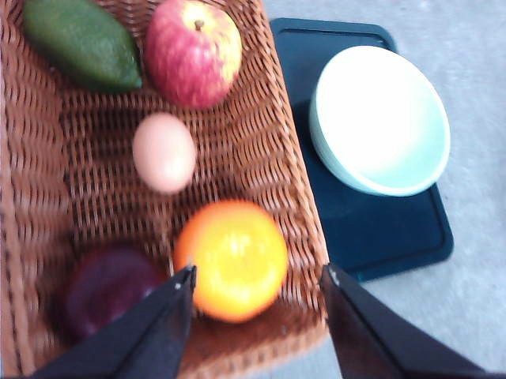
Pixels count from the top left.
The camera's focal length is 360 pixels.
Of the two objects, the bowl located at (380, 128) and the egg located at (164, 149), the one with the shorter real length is the egg.
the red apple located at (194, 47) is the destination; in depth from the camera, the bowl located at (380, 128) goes closer
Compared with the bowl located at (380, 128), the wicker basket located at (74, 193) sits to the left in the photo.
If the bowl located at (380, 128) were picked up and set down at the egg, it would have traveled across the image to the left.
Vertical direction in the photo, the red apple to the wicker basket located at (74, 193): down.
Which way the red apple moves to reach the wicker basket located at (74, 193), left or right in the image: left.
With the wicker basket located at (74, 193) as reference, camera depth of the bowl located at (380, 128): farther.
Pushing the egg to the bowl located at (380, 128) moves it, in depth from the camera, farther
